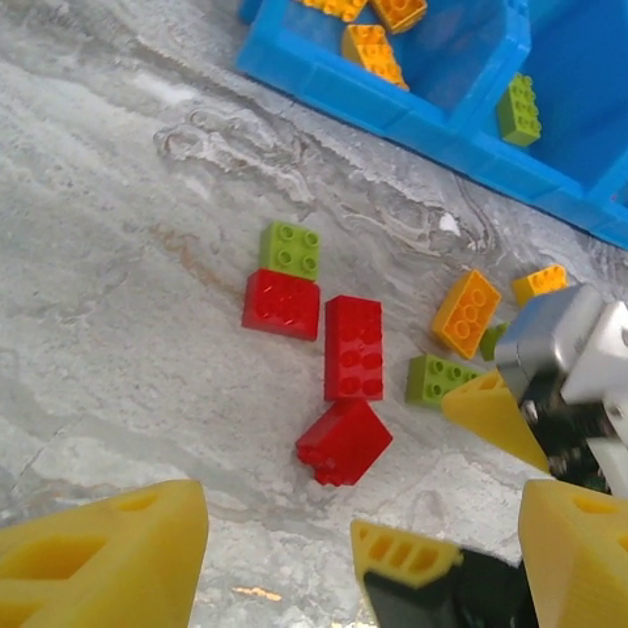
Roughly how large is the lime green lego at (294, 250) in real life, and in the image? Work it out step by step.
Real span ≈ 3.6 cm
Endpoints: (260, 242), (318, 256)
Span in pixels = √((318 - 260)² + (256 - 242)²) = 60 px
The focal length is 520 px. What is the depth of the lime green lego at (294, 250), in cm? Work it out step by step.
Distance from the camera = focal length × real span / span in pixels = 520 × 3.6 / 60 = 31.2 cm
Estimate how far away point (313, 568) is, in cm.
28.8
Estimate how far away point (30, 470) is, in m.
0.229
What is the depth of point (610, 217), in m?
0.452
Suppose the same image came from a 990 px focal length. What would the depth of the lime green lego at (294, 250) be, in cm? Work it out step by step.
Distance from the camera = focal length × real span / span in pixels = 990 × 3.6 / 60 = 59.4 cm
